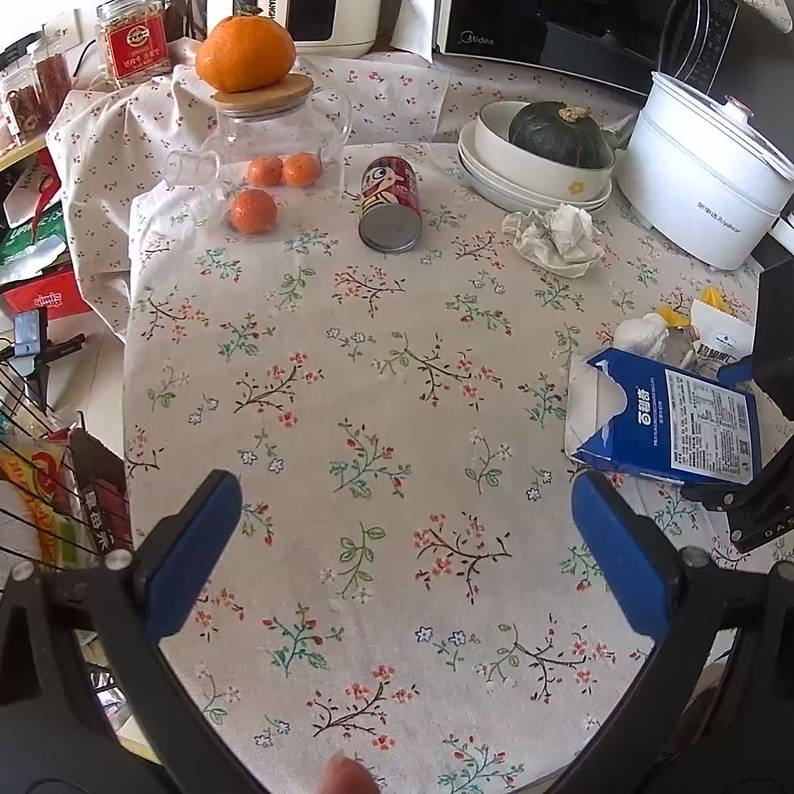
Suppose the image is cut down the middle and the two halves trade places. Would the blue carton at [684, 426] then sit in the right-hand half?
Answer: No
To bring the blue carton at [684, 426] to the middle of the view, should the image content be dragged left or right?
Answer: Left
